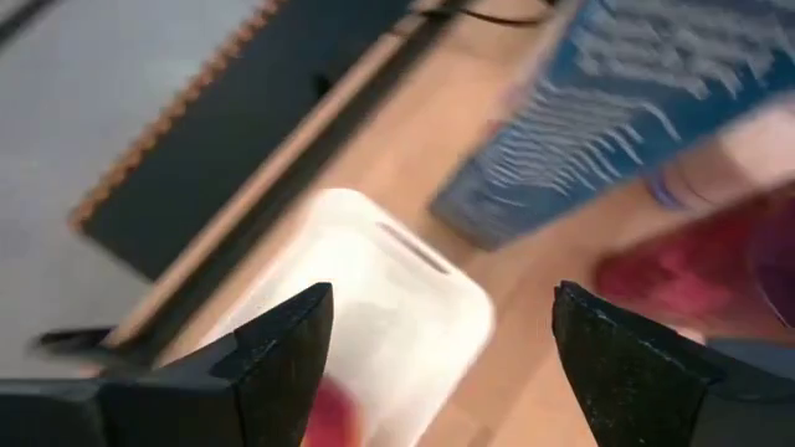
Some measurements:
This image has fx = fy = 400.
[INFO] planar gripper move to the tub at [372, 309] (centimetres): 3 left, then 11 down
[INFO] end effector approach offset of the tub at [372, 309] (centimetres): 18
